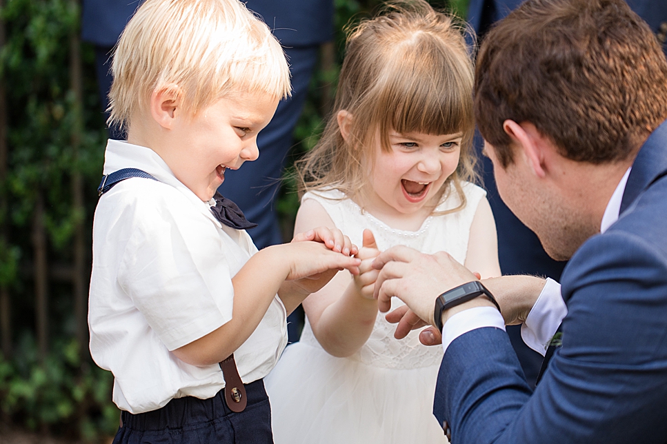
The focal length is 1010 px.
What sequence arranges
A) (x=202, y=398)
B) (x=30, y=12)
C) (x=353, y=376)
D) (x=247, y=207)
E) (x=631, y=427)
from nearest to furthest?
(x=631, y=427) < (x=202, y=398) < (x=353, y=376) < (x=247, y=207) < (x=30, y=12)

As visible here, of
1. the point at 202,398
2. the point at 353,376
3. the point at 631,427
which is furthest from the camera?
the point at 353,376

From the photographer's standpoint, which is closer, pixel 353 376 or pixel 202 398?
pixel 202 398

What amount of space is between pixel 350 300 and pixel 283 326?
0.15 meters

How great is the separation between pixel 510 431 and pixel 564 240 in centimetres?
40

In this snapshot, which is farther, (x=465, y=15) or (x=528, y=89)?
(x=465, y=15)

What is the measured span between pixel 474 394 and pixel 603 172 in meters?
0.41

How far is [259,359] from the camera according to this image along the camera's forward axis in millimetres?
1887

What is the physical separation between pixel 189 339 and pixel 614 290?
70 centimetres

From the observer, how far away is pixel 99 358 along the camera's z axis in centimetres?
182

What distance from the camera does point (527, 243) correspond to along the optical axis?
2748 mm

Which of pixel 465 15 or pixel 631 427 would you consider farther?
pixel 465 15

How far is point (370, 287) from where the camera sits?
77.0 inches

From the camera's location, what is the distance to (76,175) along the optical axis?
354 centimetres

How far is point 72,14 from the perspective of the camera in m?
3.49

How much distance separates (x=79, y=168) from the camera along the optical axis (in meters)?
3.51

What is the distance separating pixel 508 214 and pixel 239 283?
1.18 m

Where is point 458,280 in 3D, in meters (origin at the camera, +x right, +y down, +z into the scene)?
(0.22, 0.10, 1.79)

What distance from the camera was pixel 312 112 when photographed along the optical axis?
11.3 ft

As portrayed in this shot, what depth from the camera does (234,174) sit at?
8.89 feet

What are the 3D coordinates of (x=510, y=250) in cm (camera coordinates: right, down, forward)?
(49, 8, 278)

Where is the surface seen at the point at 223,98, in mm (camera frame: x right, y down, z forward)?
(-191, -215, 1775)

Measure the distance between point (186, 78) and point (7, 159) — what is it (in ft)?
6.97
